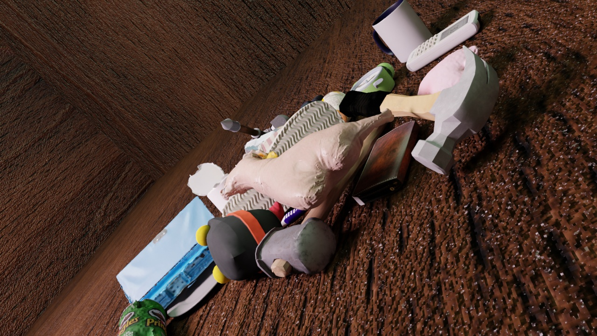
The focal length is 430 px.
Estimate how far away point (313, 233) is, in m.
0.56
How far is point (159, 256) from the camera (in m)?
0.77
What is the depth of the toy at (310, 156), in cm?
57.7
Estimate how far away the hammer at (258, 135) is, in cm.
102.9
